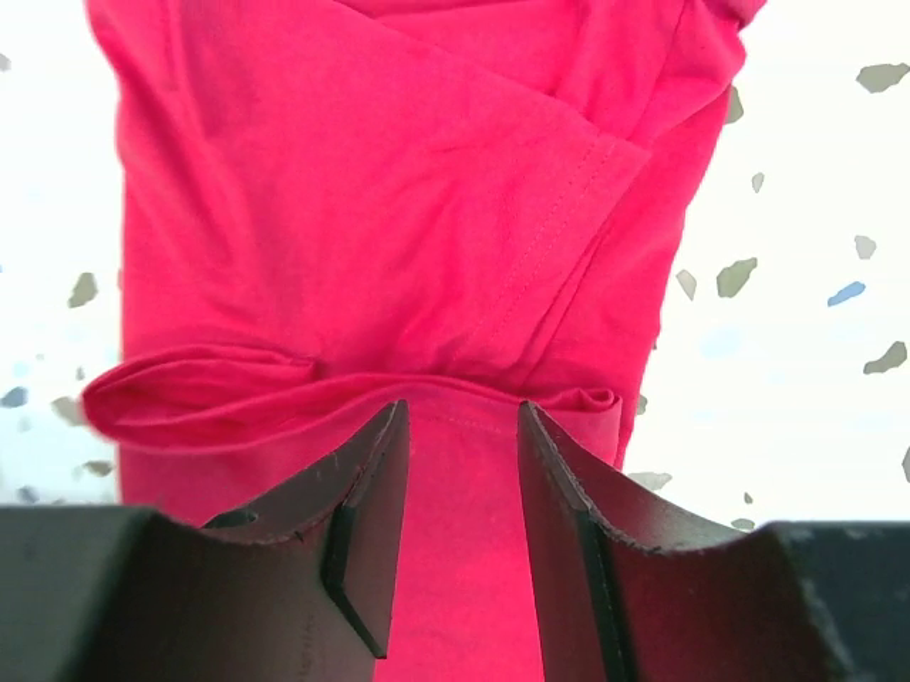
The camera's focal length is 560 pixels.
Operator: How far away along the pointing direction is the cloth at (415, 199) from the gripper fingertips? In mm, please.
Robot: 110 mm
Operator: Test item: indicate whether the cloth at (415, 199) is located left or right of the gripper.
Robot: left
